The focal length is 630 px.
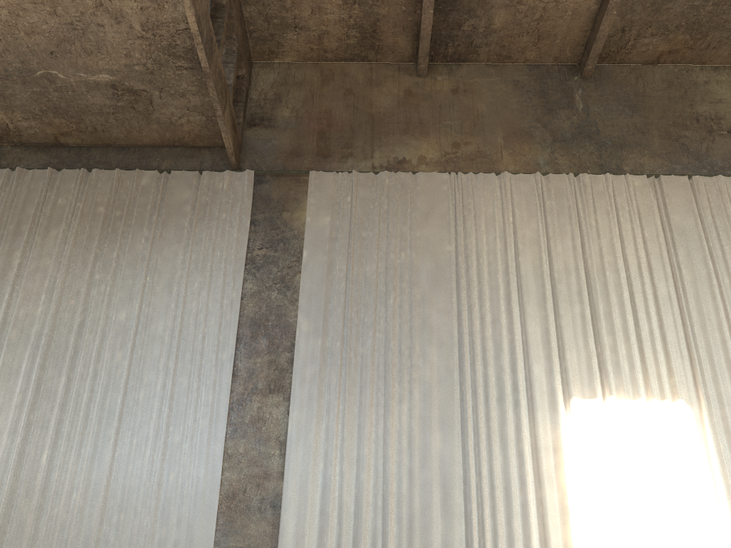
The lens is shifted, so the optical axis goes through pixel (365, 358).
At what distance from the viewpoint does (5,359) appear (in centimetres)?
963

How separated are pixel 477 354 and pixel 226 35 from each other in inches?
283

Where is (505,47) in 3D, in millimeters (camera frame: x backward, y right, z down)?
(-12069, 2699, -5992)

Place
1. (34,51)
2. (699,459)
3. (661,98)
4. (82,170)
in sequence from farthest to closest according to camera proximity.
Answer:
1. (661,98)
2. (82,170)
3. (34,51)
4. (699,459)

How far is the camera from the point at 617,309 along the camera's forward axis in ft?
32.7

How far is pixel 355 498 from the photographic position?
8.81 meters

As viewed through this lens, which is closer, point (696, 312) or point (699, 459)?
point (699, 459)

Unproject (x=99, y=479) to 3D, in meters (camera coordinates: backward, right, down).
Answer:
(-8.93, -3.79, 1.72)

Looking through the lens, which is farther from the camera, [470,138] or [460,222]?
[470,138]

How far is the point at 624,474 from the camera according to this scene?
8.80 metres

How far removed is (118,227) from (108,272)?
2.93ft

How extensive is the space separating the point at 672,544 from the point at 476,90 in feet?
28.7

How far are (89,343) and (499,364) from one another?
20.8 ft

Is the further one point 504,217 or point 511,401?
point 504,217

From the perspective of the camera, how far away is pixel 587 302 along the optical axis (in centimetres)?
1004

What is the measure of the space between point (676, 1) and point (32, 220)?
11911mm

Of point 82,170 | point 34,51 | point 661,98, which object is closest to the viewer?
point 34,51

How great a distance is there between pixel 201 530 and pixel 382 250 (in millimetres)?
5211

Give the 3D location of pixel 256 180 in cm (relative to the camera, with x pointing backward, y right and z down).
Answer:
(-1126, -195, -319)

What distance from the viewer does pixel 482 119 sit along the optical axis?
11821 mm

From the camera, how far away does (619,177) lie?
36.2 ft

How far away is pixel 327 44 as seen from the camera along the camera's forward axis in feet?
39.7

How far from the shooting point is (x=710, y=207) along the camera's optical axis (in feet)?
35.3
